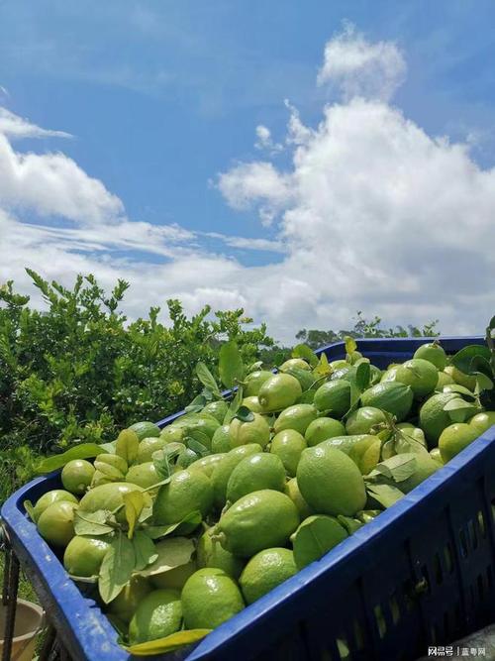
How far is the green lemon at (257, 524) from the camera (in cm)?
41.0
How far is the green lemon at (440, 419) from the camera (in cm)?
54.9
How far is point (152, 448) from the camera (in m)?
0.642
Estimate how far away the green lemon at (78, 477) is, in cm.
61.8
